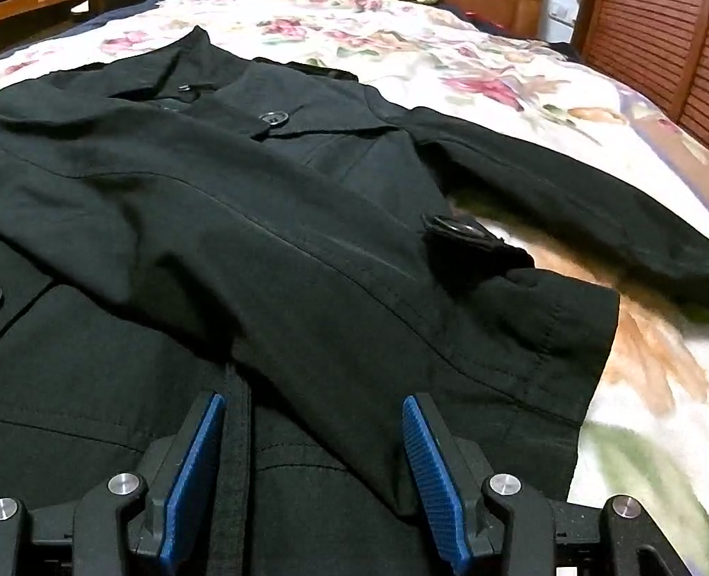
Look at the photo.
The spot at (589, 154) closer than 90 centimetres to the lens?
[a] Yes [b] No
[a]
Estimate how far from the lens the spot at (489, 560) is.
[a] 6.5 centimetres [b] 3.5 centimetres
[a]
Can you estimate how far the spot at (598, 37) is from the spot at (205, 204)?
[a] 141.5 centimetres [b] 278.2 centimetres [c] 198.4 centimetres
[a]
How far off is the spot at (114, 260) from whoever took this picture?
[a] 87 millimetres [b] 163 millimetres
[b]
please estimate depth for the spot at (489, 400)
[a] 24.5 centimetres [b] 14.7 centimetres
[b]
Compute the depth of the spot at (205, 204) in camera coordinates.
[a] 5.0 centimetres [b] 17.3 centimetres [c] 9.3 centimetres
[b]
